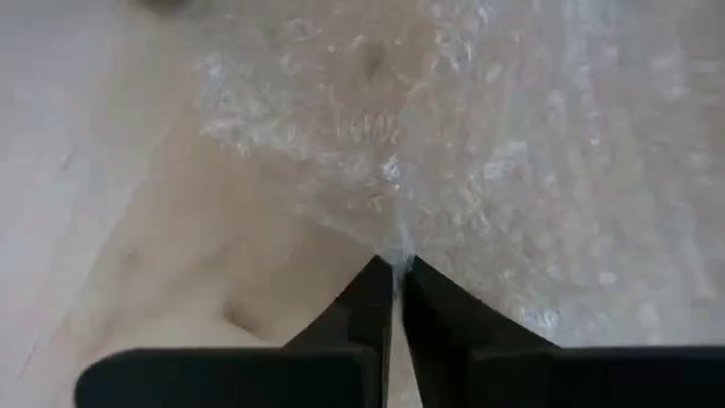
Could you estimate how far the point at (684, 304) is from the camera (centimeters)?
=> It's about 12.5 cm away.
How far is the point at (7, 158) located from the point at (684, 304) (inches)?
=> About 9.2 in apart.
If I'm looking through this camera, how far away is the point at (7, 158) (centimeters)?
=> Its depth is about 12.1 cm.
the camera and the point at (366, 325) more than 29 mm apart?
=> yes
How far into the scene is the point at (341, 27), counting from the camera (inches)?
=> It's roughly 5.0 in from the lens.
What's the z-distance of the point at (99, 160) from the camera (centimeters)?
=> I'd estimate 12.3 cm.
